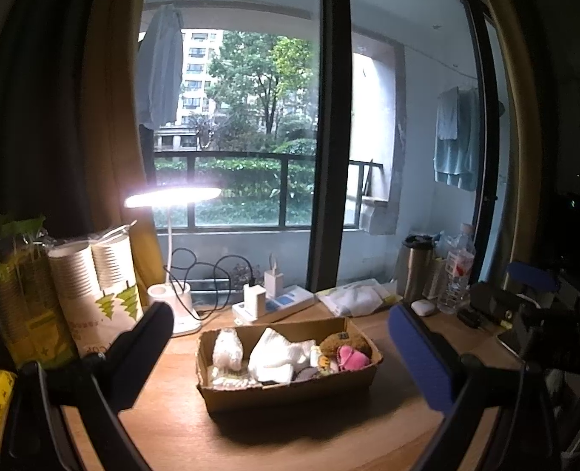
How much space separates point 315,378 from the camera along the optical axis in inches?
11.76

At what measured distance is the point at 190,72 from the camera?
551mm

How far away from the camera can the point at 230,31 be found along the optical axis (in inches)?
21.38

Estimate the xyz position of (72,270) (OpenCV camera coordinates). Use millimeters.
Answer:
(-292, 49, 259)

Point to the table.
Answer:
[281,459]

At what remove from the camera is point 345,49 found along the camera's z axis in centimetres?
57.4

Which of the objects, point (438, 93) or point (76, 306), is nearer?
point (76, 306)

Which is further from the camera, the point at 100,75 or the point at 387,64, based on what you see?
the point at 387,64

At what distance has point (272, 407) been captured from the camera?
309 mm

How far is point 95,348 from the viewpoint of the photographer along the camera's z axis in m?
0.290

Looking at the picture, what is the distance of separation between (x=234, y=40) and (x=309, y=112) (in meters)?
0.302

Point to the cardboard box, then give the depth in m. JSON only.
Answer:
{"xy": [290, 389], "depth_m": 0.294}

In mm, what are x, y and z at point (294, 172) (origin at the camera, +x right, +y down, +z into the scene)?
(12, -175, 707)

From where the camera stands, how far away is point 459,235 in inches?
20.86

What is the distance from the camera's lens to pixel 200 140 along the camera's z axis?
613mm

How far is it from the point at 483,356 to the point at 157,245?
2.348ft

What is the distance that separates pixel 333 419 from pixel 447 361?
1.039 ft

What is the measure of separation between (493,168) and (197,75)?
123.1 centimetres

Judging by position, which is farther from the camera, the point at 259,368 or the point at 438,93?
the point at 438,93
